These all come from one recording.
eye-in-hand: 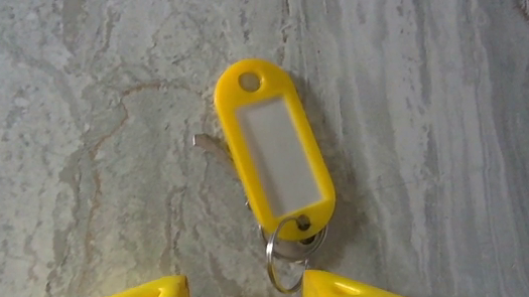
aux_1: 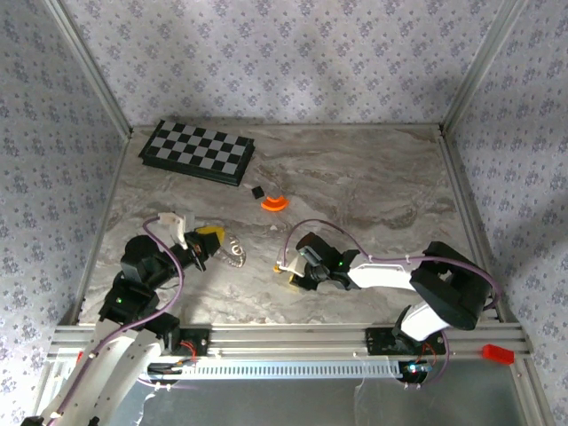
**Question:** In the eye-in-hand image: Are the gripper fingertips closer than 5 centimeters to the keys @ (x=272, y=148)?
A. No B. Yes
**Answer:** B

